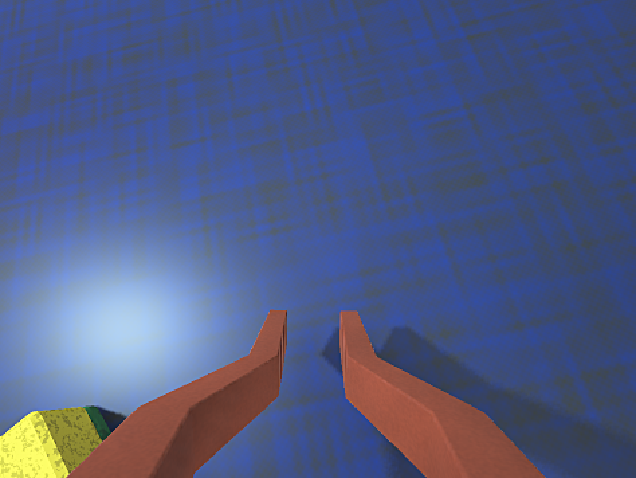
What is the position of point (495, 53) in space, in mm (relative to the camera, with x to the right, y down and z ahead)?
(83, -87, 181)

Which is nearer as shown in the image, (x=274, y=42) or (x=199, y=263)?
(x=199, y=263)

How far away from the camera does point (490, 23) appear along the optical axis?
187 millimetres

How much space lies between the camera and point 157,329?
0.15 meters

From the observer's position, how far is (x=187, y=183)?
176 millimetres

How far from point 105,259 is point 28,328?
40 millimetres

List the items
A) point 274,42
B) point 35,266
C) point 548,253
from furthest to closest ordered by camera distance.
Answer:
1. point 274,42
2. point 35,266
3. point 548,253

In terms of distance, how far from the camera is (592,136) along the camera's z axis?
161 mm

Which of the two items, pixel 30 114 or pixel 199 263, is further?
pixel 30 114

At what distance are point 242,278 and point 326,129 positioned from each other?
0.08 m

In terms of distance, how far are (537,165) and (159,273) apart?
0.535 feet

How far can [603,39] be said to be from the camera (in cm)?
17.7

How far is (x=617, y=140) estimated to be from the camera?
159 mm

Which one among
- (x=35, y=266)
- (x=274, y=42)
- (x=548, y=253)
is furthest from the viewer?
(x=274, y=42)

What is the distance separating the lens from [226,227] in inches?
6.55

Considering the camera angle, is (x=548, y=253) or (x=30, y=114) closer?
(x=548, y=253)

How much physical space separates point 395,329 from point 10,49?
0.859 feet

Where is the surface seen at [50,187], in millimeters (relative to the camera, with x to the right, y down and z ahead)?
(-128, -25, 184)

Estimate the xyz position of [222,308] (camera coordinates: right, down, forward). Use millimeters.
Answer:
(-38, 27, 155)

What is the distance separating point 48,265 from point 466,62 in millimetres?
210

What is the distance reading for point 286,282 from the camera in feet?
0.51

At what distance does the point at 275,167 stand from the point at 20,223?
12.2 cm

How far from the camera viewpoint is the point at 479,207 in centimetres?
15.7
